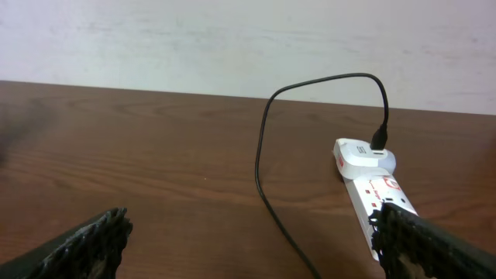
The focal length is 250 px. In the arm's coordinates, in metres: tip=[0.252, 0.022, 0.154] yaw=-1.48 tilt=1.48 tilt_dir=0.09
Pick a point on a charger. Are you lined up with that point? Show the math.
Charger: at (379, 139)
Spot straight below the gripper: below the image
Gap right in the image: about 0.181 m
Gap up in the image: about 0.228 m
Image right, in the arm's axes = (cos(yaw), sin(yaw)) = (cos(-1.48), sin(-1.48)) = (0.091, -0.996)
Image up, in the arm's axes = (-sin(yaw), cos(yaw)) = (0.996, 0.091)
Move = gap right * image right + gap up * image up = 0.181 * (0.091, -0.996) + 0.228 * (0.996, 0.091) = (0.244, -0.160) m
Target = tip + move = (0.252, 0.022) + (0.244, -0.160) = (0.496, -0.138) m
Distance to move = sqrt(0.244^2 + (-0.160)^2) = 0.292 m
Lined up (within 0.02 m)? 0.292 >= 0.02, so no
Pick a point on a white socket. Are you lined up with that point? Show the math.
White socket: at (381, 197)
Spot straight below the gripper: below the image
Gap right in the image: about 0.161 m
Gap up in the image: about 0.156 m
Image right, in the arm's axes = (cos(yaw), sin(yaw)) = (cos(-1.48), sin(-1.48)) = (0.091, -0.996)
Image up, in the arm's axes = (-sin(yaw), cos(yaw)) = (0.996, 0.091)
Move = gap right * image right + gap up * image up = 0.161 * (0.091, -0.996) + 0.156 * (0.996, 0.091) = (0.170, -0.146) m
Target = tip + move = (0.252, 0.022) + (0.170, -0.146) = (0.422, -0.124) m
Distance to move = sqrt(0.170^2 + (-0.146)^2) = 0.224 m
Lined up (within 0.02 m)? 0.224 >= 0.02, so no
